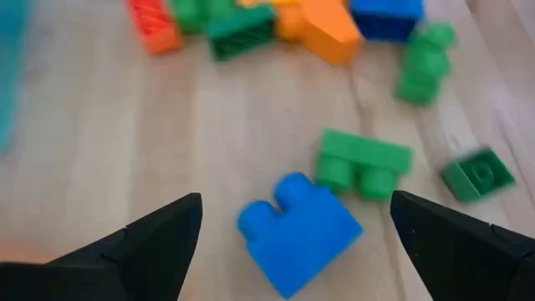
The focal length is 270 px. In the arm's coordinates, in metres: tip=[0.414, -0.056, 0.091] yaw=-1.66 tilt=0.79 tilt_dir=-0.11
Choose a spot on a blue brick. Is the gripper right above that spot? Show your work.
Blue brick: at (299, 230)
Spot straight below the gripper: (284, 227)
Error right in the picture ≈ 0.008 m
Error up in the picture ≈ -0.002 m
Picture right, in the arm's axes = (cos(yaw), sin(yaw)) = (cos(-1.66), sin(-1.66)) = (-0.089, -0.996)
Picture up, in the arm's axes = (-sin(yaw), cos(yaw)) = (0.996, -0.089)
Move = error right × picture right + error up × picture up = 0.008 × (-0.089, -0.996) + (-0.002) × (0.996, -0.089) = (-0.003, -0.008) m
Goal = tip + move = (0.414, -0.056) + (-0.003, -0.008) = (0.411, -0.064) m
Length of the move = √((-0.003)² + (-0.008)²) = 0.009 m
Lined up (within 0.02 m)? 0.009 < 0.02, so yes
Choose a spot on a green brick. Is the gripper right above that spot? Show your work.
Green brick: at (363, 161)
Spot straight below the gripper: (284, 227)
Error right in the picture ≈ 0.053 m
Error up in the picture ≈ 0.044 m
Picture right, in the arm's axes = (cos(yaw), sin(yaw)) = (cos(-1.66), sin(-1.66)) = (-0.089, -0.996)
Picture up, in the arm's axes = (-sin(yaw), cos(yaw)) = (0.996, -0.089)
Move = error right × picture right + error up × picture up = 0.053 × (-0.089, -0.996) + 0.044 × (0.996, -0.089) = (0.039, -0.057) m
Goal = tip + move = (0.414, -0.056) + (0.039, -0.057) = (0.453, -0.113) m
Length of the move = √(0.039² + (-0.057)²) = 0.069 m
Lined up (within 0.02 m)? 0.069 ≥ 0.02, so no
